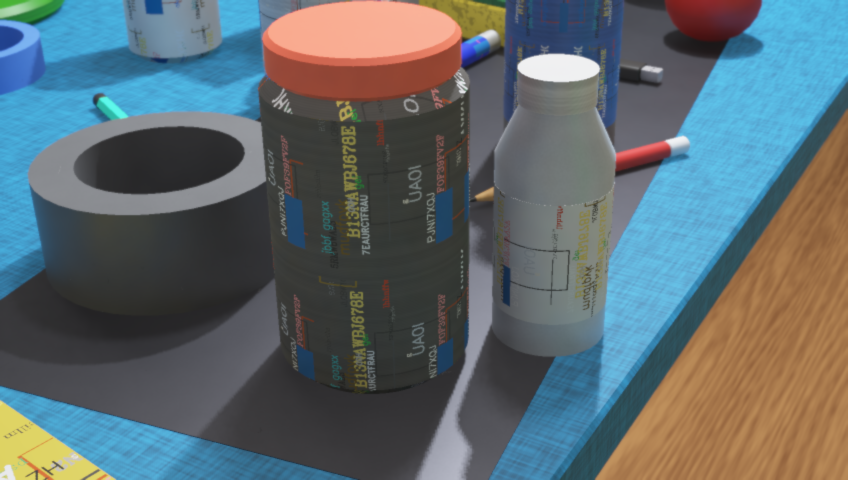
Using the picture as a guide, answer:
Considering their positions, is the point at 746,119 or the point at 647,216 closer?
the point at 647,216

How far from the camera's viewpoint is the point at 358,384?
0.424 metres

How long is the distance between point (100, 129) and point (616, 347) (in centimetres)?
26.6

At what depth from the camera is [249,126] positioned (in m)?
0.546

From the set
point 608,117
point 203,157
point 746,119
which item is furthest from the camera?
point 746,119

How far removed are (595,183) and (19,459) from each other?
0.726ft

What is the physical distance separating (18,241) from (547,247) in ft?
0.884

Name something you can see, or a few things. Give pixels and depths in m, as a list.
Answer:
- battery (480, 47): 0.764 m
- jar (368, 192): 0.387 m

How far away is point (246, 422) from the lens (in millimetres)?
419

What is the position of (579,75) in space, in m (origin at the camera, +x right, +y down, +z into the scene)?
(0.056, -0.060, 0.414)

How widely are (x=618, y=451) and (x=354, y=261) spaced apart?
1151 mm

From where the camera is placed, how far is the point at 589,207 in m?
0.426

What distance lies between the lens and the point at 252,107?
702 mm

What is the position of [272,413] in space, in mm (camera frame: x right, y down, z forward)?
(-56, 64, 424)

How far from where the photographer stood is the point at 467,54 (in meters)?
0.752

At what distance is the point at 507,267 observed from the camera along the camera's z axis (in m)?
0.445

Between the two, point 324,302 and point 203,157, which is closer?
point 324,302

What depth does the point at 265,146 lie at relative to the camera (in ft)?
1.331
